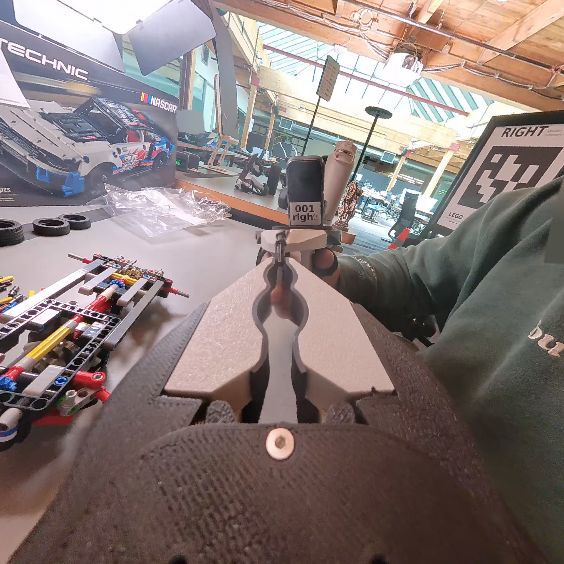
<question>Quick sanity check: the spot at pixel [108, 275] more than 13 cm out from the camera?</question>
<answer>Yes</answer>
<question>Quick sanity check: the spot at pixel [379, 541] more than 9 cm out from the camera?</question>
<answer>No</answer>
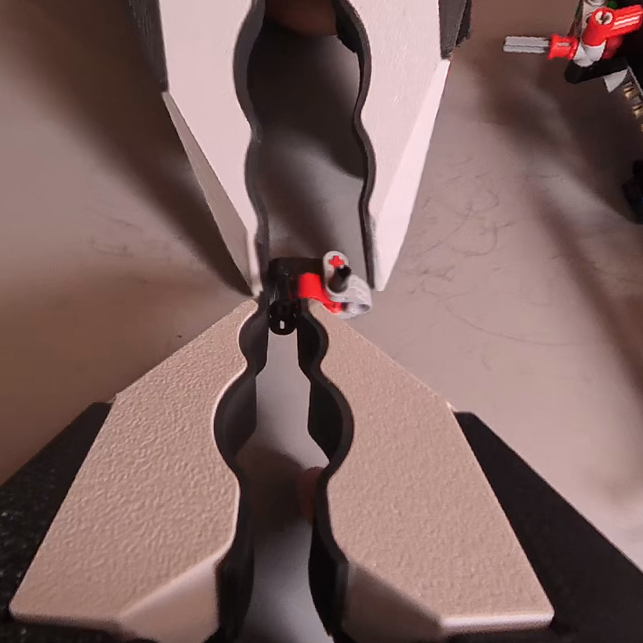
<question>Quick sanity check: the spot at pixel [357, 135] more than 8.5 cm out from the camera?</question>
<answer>Yes</answer>
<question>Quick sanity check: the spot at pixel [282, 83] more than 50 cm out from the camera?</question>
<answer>No</answer>
